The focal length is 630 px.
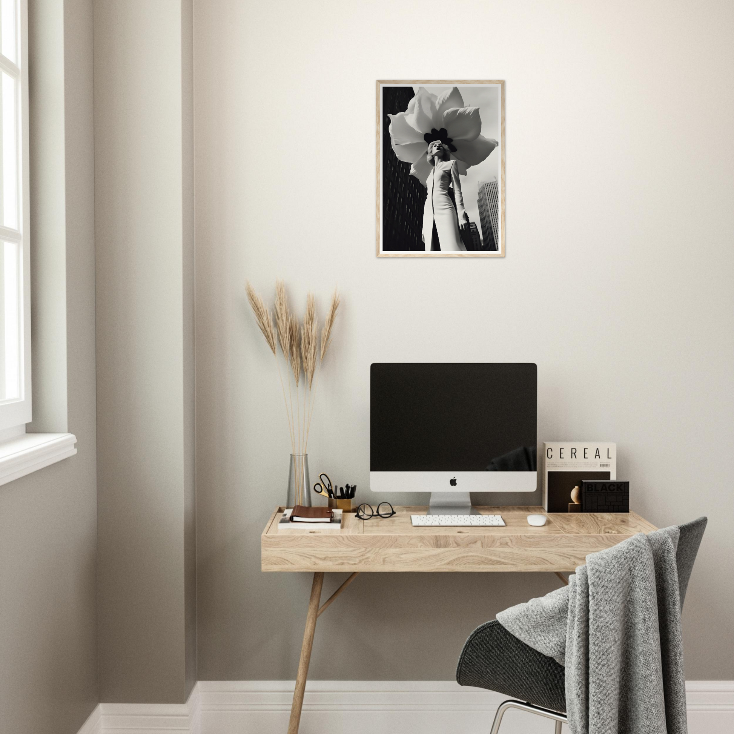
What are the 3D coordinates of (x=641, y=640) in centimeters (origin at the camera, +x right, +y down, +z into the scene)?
(59, 58, 134)

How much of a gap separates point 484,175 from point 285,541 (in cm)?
141

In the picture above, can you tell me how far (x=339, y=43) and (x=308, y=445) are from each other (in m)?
1.42

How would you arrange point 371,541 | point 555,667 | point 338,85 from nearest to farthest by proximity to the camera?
point 555,667
point 371,541
point 338,85

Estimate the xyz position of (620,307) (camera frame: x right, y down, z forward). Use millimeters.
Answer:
(896, -210, 2221)

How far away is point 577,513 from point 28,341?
1.78m

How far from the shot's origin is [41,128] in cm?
182

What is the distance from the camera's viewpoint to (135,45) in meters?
2.04

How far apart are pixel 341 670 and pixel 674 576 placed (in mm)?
1319

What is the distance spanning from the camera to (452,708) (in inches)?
87.7

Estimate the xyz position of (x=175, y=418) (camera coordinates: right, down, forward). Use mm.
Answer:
(-633, 169, 2074)

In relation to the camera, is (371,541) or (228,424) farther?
(228,424)

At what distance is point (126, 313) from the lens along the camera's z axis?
2055 millimetres

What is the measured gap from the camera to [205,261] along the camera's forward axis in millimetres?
2223

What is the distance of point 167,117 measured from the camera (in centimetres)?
205

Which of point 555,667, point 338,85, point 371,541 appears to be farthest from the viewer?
point 338,85

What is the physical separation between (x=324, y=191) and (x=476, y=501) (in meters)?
1.22

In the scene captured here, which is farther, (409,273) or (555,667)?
(409,273)

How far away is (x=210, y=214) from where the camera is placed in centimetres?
222

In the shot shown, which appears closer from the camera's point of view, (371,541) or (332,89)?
(371,541)

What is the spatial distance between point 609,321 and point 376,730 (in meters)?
1.67

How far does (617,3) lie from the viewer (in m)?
2.20

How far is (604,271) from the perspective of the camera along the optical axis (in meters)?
2.22
